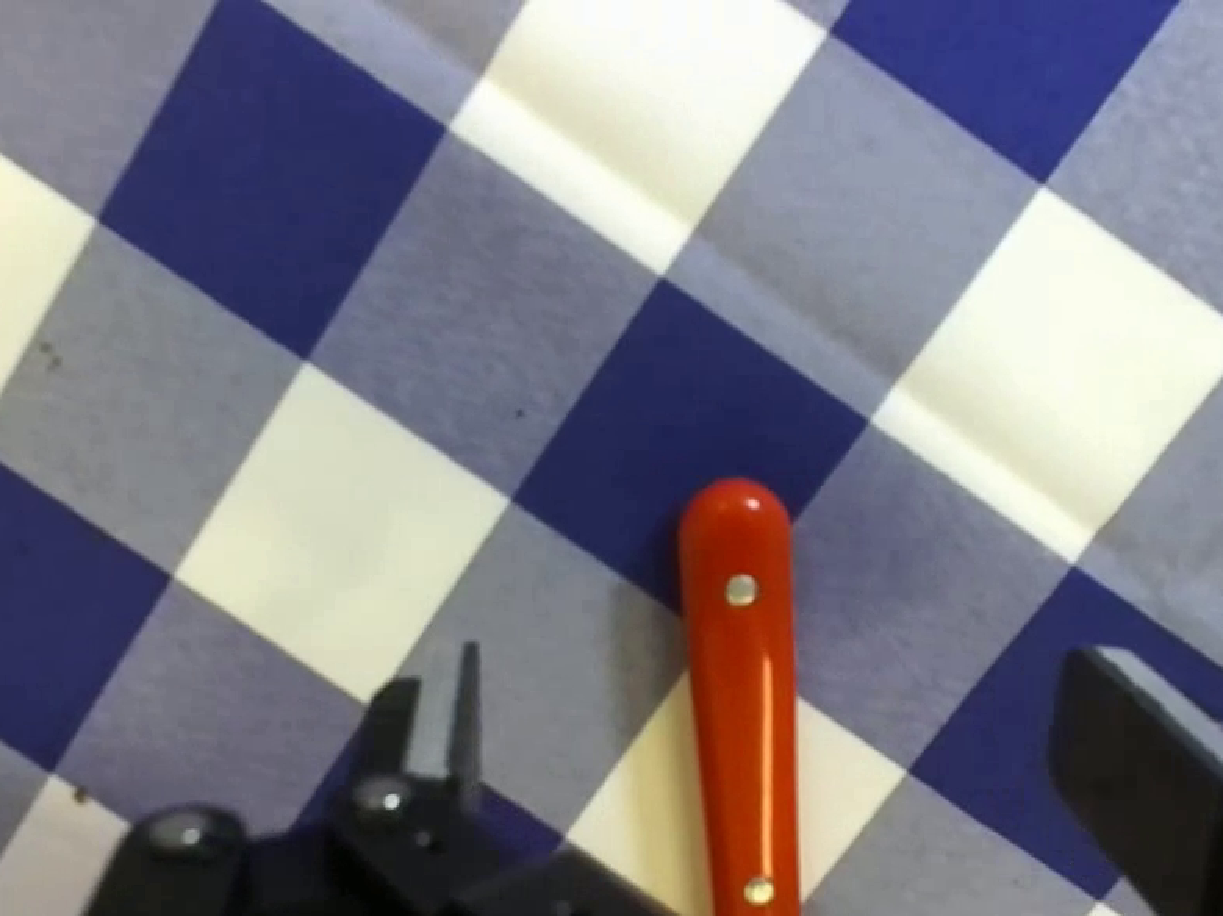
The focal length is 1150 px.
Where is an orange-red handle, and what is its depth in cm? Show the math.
Position in the image: (738, 705)
Edges: (694, 714), (795, 711)
Span in the image = sqrt((795 - 694)^2 + (714 - 711)^2) = 101 px
Physical span ≈ 1.6 cm
Distance = focal length * physical span / span in the image = 1150 * 1.6 / 101 = 18.2 cm
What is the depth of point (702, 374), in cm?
18.3
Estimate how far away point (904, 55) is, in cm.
17.3
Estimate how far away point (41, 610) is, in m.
0.20
